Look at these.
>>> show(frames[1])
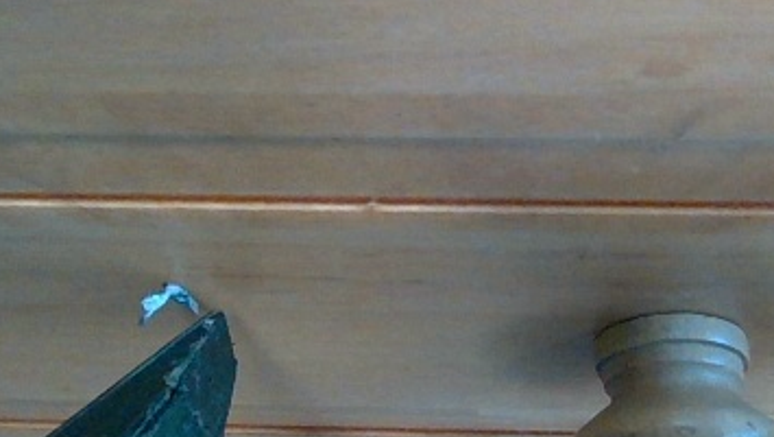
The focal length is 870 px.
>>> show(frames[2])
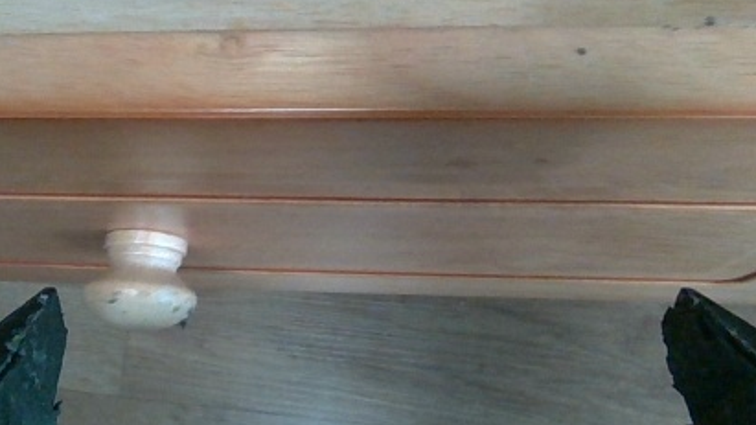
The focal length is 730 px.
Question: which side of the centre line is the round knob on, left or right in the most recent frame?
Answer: Left.

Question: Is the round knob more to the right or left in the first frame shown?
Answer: Right.

